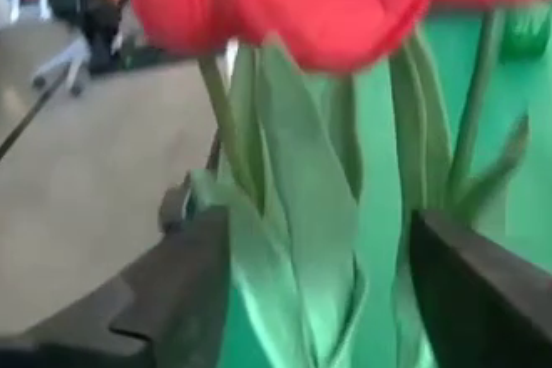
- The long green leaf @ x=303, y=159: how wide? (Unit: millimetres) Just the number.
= 15
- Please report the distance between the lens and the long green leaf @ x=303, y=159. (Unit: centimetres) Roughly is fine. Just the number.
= 12
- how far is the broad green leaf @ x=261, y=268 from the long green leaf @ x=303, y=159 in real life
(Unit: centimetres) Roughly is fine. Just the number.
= 3
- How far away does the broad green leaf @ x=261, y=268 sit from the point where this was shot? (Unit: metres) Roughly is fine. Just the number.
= 0.13
